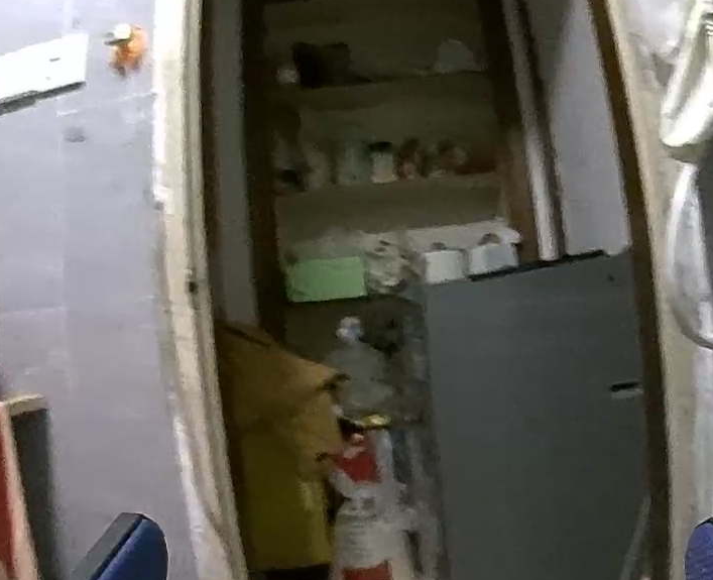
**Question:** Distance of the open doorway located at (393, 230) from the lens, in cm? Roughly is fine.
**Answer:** Somewhere near 214 cm.

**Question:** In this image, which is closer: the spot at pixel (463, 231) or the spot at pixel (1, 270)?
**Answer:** The spot at pixel (1, 270) is closest.

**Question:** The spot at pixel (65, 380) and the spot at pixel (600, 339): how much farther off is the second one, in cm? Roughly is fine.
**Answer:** 35 cm, approximately.

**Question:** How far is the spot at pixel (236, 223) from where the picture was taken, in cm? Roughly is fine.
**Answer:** Maybe 210 cm.

